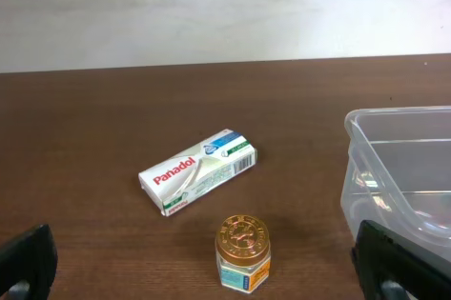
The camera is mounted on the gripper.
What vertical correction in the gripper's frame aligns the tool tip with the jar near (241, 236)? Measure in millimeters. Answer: down by 97 mm
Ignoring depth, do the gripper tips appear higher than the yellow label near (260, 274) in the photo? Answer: yes
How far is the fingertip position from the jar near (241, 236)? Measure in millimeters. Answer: 139 mm
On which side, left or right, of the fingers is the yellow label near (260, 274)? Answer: right
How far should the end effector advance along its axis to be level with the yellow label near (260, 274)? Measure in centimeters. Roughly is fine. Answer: 9 cm
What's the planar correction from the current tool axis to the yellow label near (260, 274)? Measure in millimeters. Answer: right by 40 mm / down by 129 mm
